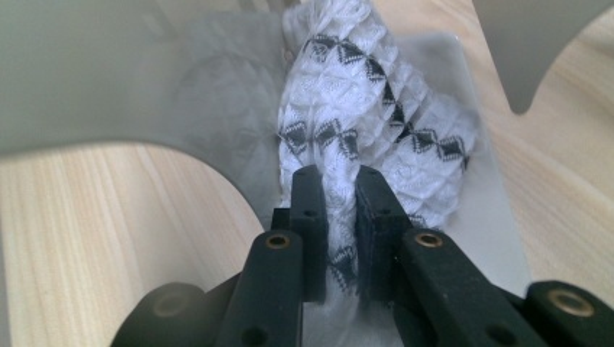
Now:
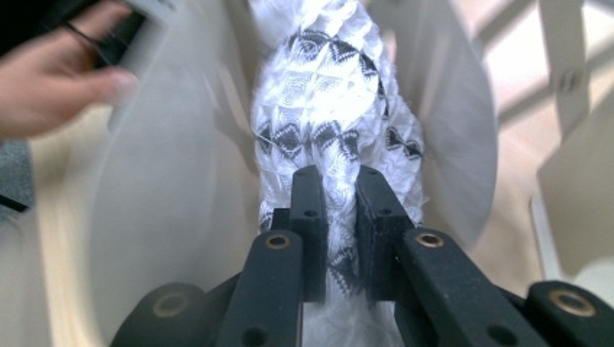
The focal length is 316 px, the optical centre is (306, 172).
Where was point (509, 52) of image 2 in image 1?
out of view
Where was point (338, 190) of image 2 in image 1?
moved
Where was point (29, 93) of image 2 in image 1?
out of view
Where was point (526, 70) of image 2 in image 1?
out of view
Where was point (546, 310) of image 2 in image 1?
on the gripper
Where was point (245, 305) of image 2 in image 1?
on the gripper
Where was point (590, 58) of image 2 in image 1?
out of view
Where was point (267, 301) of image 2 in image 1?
on the gripper
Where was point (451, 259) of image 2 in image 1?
on the gripper
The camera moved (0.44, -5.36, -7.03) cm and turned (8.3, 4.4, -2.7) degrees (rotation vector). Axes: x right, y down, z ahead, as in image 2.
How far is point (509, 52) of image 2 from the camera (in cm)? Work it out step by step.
Match in image 1: out of view, so can't triangulate
Depth by eye ~ 32.3 cm
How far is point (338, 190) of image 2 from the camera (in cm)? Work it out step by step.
Match in image 1: it moved, so can't triangulate
Depth by eye ~ 8.8 cm
